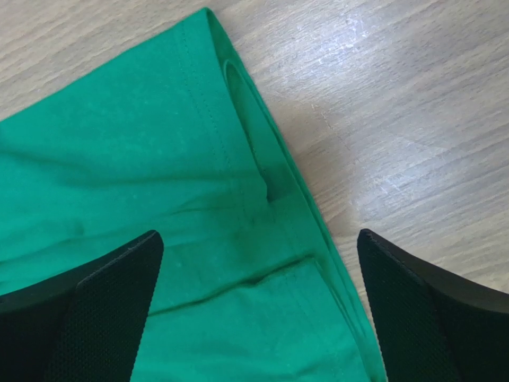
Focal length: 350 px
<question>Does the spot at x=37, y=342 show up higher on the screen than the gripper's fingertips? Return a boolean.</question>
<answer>false</answer>
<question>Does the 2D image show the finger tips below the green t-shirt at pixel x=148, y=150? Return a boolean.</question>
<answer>true</answer>
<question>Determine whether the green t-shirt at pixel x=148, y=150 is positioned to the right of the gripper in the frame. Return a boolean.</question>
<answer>false</answer>
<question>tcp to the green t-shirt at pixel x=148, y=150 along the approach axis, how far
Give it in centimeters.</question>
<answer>approximately 7 cm</answer>
